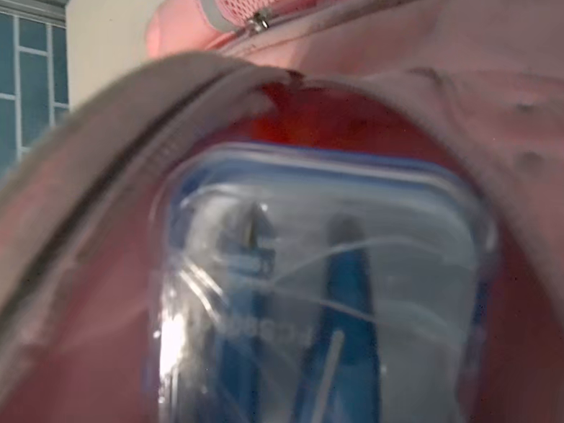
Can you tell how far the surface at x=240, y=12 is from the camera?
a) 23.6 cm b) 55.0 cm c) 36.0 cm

a) 23.6 cm

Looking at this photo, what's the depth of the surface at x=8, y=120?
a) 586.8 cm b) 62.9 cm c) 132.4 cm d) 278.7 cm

b) 62.9 cm

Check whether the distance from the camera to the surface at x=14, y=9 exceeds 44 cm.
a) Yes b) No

a) Yes

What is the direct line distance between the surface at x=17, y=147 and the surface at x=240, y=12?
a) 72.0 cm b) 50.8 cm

b) 50.8 cm

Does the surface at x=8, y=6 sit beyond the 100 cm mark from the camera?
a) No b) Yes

a) No

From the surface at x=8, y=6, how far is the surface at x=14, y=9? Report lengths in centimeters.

0.9 cm

